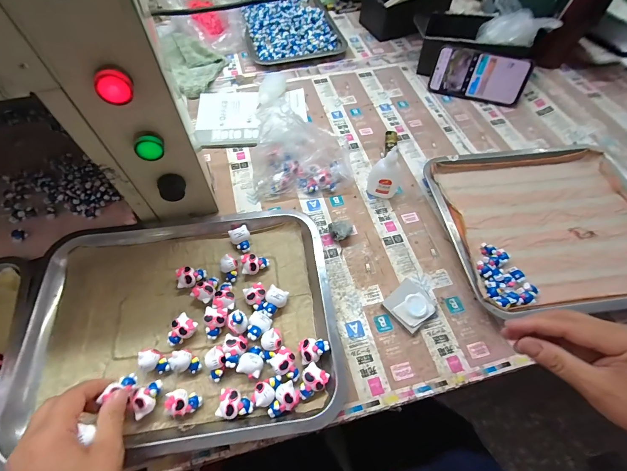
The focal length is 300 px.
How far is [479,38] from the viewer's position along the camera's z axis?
55.9 centimetres

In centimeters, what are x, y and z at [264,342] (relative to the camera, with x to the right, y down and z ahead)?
(-5.4, 11.8, 33.0)

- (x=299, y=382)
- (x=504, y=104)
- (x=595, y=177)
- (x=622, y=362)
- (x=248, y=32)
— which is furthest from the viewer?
(x=248, y=32)

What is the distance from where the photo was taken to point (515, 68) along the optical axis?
526mm

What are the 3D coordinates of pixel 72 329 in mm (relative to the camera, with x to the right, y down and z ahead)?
(-282, 110, 342)

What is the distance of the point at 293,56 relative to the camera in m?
0.619

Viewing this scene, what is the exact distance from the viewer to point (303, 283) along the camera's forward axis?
0.387m

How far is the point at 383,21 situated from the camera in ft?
2.057

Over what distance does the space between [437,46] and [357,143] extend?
23.4 cm

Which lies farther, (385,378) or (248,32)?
(248,32)

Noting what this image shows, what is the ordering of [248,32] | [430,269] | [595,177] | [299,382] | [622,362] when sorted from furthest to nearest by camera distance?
1. [248,32]
2. [595,177]
3. [430,269]
4. [299,382]
5. [622,362]

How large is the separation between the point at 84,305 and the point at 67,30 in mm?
291

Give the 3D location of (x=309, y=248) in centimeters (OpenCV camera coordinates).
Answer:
(-0.6, 1.8, 40.3)

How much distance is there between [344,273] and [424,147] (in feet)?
0.910

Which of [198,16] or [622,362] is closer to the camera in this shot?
[622,362]

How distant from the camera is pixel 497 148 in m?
0.517

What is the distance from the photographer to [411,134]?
1.758 feet

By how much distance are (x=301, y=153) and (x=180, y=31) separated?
434mm

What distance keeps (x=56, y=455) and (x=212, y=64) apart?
639 mm

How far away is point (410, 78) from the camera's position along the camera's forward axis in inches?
23.88

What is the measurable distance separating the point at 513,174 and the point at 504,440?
85.7cm

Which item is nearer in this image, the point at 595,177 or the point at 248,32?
the point at 595,177

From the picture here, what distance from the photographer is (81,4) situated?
20.4 cm
